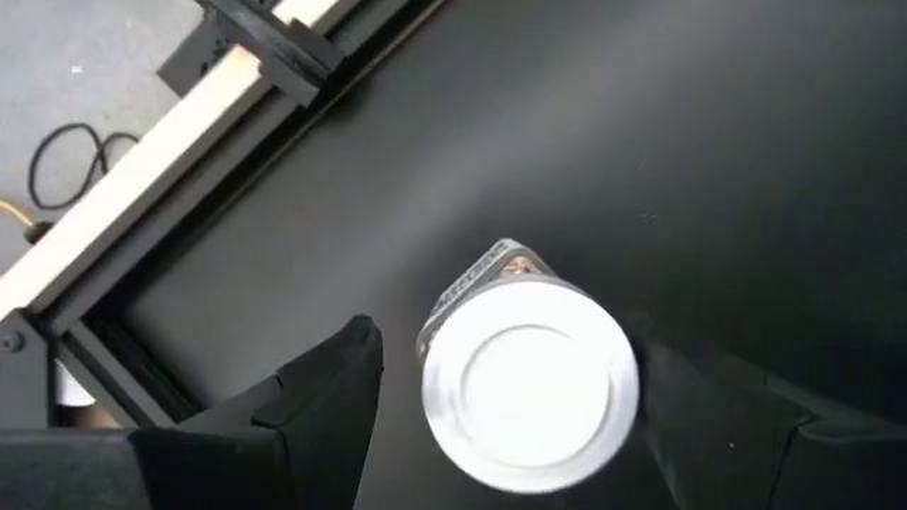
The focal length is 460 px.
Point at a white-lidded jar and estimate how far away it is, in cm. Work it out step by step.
Location: (527, 386)
Edges: (447, 455), (597, 305)
Apparent size = √((597 - 447)² + (455 - 305)²) = 212 px
Actual size ≈ 4.3 cm
Distance from the camera = focal length × actual size / apparent size = 460 × 4.3 / 212 = 9.3 cm
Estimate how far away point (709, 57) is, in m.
0.18
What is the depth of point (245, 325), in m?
0.20
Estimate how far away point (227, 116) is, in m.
0.17
